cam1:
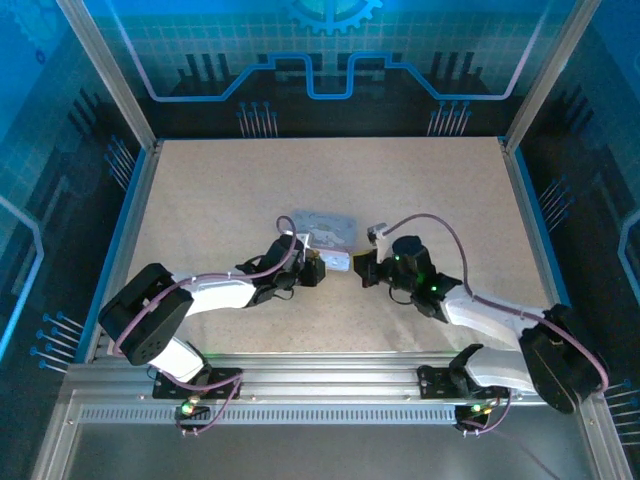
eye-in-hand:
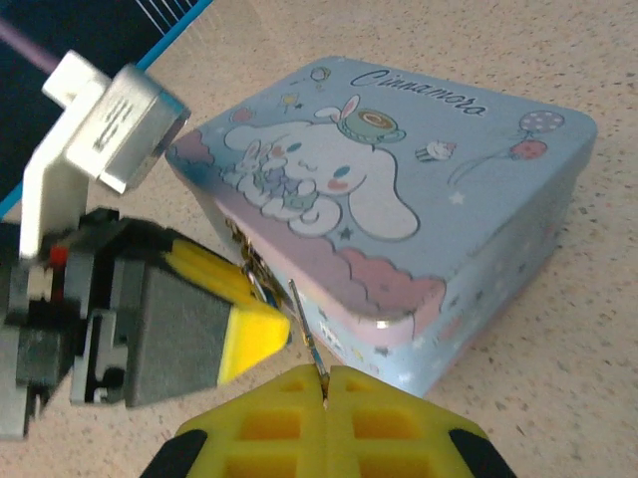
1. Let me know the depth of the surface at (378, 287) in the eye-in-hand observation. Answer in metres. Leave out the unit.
0.125
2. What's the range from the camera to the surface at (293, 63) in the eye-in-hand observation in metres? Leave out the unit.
0.419
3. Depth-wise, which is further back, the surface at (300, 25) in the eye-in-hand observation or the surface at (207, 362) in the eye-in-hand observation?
surface at (300, 25) in the eye-in-hand observation
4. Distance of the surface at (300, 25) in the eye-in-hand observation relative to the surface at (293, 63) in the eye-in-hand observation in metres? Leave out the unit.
0.076
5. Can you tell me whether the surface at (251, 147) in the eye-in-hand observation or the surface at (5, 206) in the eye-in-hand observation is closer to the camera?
surface at (251, 147) in the eye-in-hand observation
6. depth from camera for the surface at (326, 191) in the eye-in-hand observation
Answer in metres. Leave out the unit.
0.161
